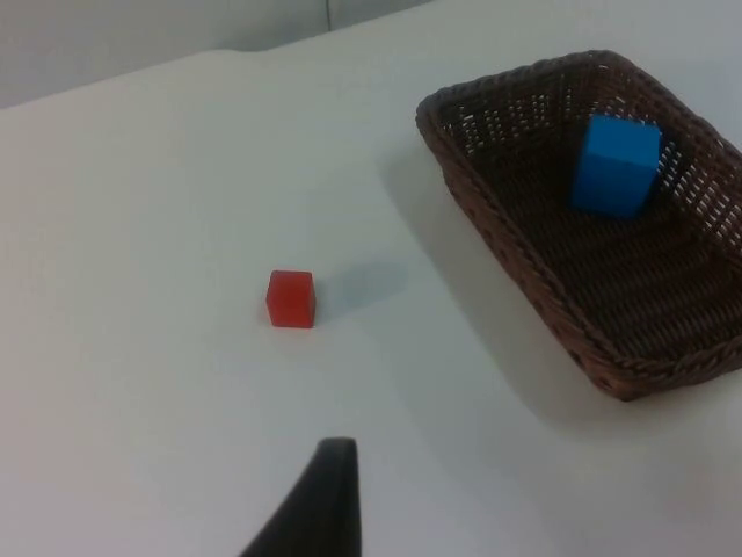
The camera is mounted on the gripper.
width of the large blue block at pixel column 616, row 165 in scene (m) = 0.055
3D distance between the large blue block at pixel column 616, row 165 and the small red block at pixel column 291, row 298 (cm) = 24.6
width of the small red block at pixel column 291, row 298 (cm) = 3.3
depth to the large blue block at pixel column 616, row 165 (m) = 0.505
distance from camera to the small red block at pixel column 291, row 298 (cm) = 47.8
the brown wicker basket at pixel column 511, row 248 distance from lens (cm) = 45.4
